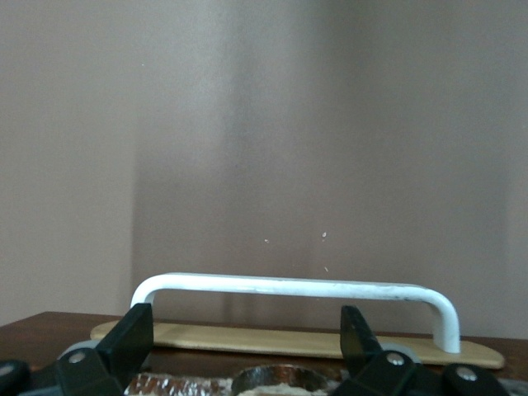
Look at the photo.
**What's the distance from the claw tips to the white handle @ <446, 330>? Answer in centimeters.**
11.0

